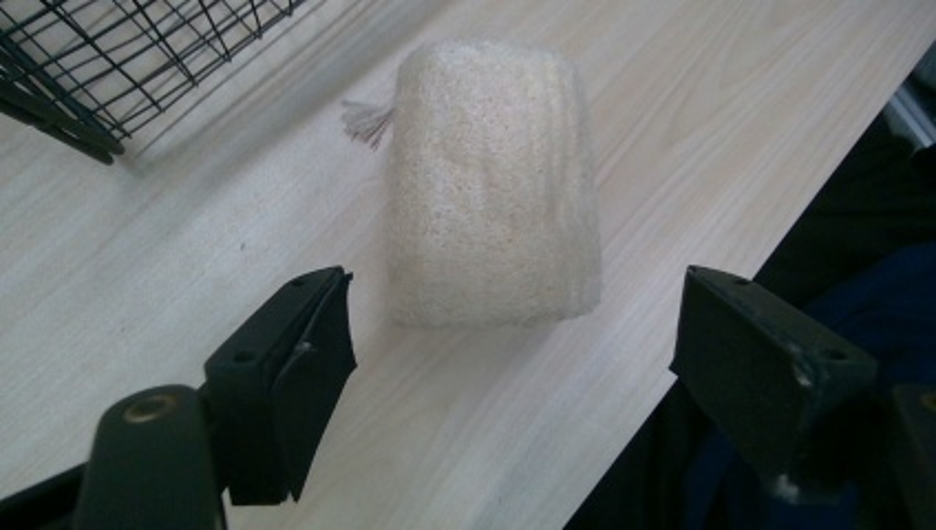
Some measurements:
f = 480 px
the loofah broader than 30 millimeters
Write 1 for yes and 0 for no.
1
